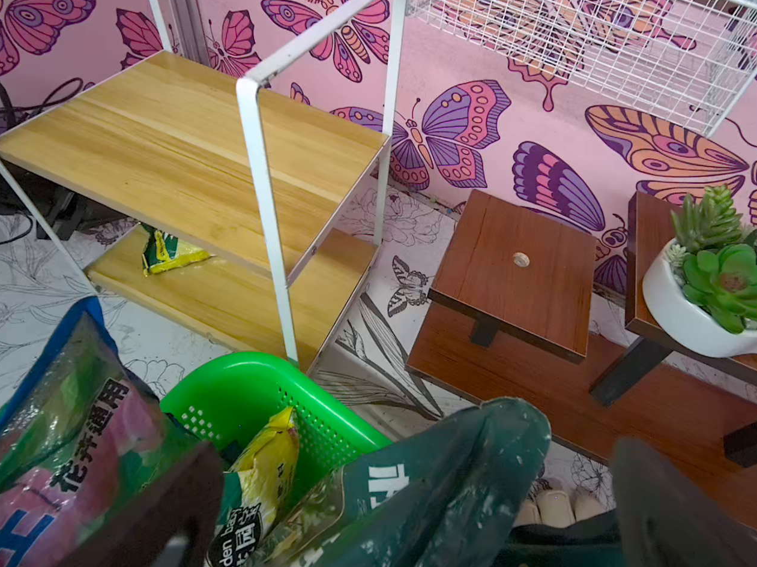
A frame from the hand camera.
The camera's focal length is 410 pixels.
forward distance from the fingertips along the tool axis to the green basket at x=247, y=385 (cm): 21.7
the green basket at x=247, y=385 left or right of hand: left
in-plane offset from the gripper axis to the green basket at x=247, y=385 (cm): 16.4 to the left and 19.9 down
